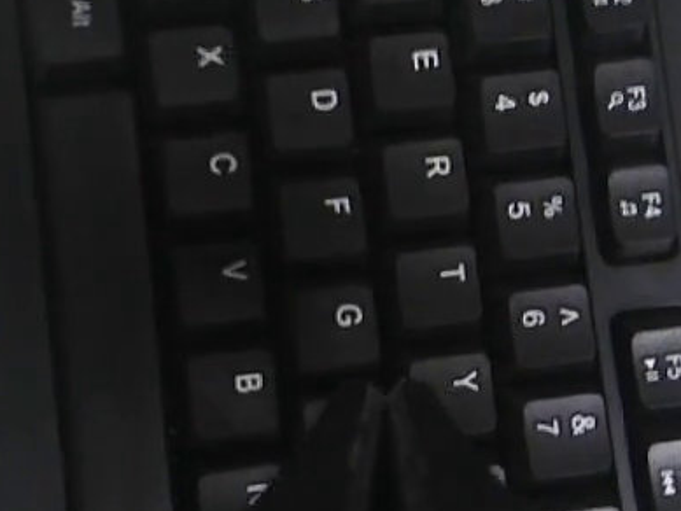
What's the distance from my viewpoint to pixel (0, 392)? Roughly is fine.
Its depth is about 0.15 m.
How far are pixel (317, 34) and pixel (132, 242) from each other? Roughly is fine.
~0.05 m
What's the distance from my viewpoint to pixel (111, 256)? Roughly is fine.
Its depth is about 0.15 m.
